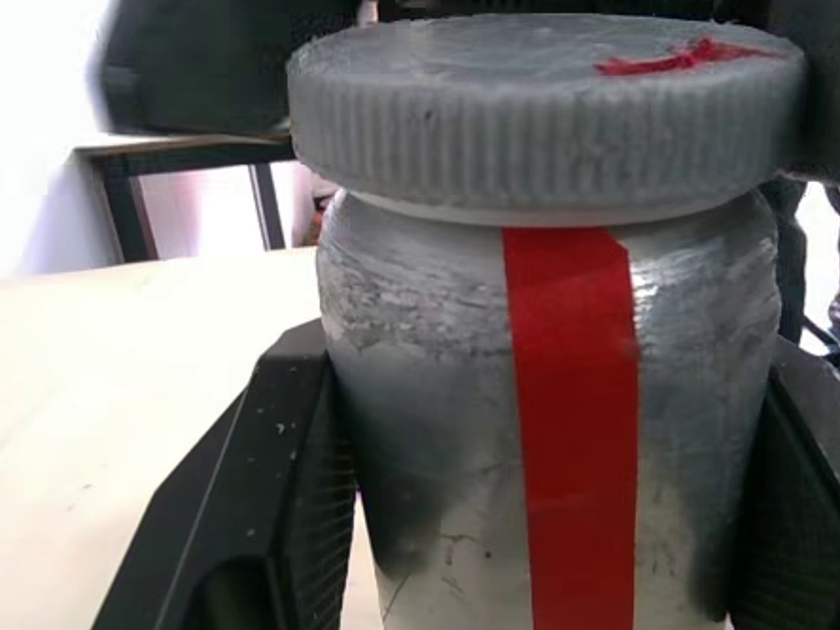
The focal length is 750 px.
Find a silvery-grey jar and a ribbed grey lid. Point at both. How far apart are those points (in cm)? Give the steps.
Silvery-grey jar: at (570, 456), depth ≈ 6.4 cm
Ribbed grey lid: at (528, 114), depth ≈ 5.5 cm
Offset in the image plane ≈ 2.8 cm
Depth offset = 6.4 - 5.5 = 0.9 cm
Total distance = sqrt(offset in the image plane^2 + depth offset^2) = sqrt(2.8^2 + 0.9^2) = 2.9 cm
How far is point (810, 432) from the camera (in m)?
0.067
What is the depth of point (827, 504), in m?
0.061
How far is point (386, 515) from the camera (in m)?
0.076
